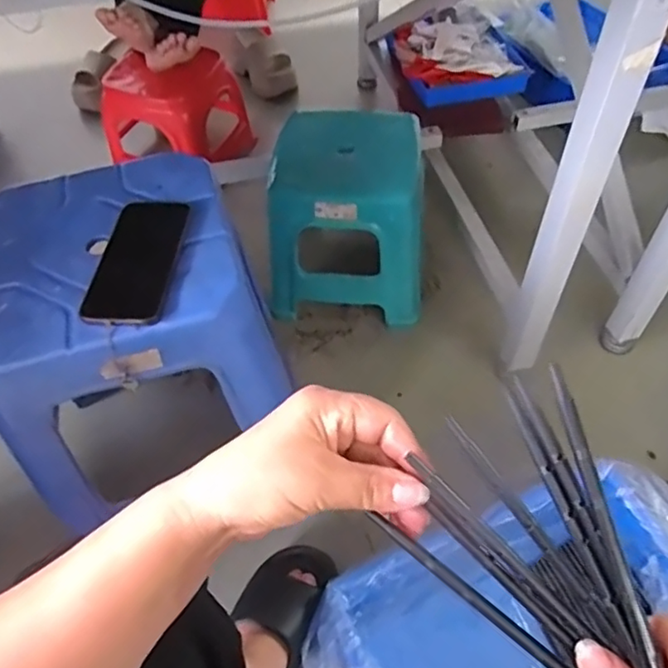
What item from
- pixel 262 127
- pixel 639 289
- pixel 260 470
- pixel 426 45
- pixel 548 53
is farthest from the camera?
pixel 262 127

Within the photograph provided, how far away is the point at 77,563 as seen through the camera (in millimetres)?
307

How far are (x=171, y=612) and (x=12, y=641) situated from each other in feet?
0.248

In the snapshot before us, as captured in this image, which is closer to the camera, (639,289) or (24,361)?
(24,361)

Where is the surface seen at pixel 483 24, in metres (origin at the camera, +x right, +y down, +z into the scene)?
(0.342, -0.708, 1.368)

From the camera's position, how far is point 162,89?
123.5 cm

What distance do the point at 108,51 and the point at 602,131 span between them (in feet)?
4.425

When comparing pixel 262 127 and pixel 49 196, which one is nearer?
pixel 49 196

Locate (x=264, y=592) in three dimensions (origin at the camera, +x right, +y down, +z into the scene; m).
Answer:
(-0.089, 0.335, 0.773)

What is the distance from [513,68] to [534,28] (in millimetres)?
322

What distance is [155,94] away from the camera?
4.082 ft

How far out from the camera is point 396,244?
96.2cm

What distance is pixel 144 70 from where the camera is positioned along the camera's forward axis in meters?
1.224

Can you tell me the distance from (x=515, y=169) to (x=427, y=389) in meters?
0.619

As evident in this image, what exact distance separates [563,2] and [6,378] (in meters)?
1.032

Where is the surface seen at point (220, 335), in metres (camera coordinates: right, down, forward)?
(-0.115, 0.001, 0.610)

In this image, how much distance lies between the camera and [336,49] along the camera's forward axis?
1673 mm

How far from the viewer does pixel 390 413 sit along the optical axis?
329 mm

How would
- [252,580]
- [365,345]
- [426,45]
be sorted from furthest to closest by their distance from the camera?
1. [426,45]
2. [365,345]
3. [252,580]

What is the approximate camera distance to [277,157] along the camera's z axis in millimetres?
966

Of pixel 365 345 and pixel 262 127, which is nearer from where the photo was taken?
pixel 365 345

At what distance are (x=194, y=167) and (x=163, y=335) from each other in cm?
23.9

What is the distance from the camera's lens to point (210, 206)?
0.657 meters
